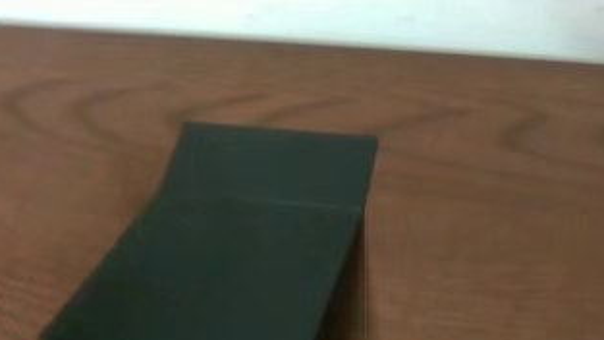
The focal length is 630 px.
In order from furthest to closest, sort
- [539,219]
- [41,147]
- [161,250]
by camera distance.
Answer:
[41,147], [161,250], [539,219]

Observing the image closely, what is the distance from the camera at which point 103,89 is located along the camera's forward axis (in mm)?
716

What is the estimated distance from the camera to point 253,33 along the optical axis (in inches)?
28.34

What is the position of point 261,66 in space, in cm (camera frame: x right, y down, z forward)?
(-3.8, -10.8, 67.6)

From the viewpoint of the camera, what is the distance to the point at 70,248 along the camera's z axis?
62.9 centimetres

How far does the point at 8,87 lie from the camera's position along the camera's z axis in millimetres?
752

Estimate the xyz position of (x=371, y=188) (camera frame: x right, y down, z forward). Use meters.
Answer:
(0.066, 0.017, 0.572)

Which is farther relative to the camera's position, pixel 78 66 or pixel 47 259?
pixel 78 66

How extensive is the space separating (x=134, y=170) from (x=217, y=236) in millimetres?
134

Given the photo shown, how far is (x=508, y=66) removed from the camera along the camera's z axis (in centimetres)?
59.6

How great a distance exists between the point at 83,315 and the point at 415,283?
0.851 ft

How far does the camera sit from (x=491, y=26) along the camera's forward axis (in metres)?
0.60

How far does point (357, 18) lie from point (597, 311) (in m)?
0.37

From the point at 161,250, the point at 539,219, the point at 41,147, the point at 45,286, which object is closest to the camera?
the point at 539,219

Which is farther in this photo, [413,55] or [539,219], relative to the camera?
[413,55]

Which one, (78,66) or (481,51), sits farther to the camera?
(78,66)

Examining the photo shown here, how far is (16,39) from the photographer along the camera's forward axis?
78.7 cm

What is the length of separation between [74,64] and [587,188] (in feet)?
1.83

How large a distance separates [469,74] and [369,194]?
6.26 inches

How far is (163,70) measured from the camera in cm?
70.7

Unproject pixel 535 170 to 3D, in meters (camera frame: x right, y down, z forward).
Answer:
(0.210, 0.000, 0.536)

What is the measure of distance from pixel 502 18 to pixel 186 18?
0.35 m

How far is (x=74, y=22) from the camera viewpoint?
31.63 inches
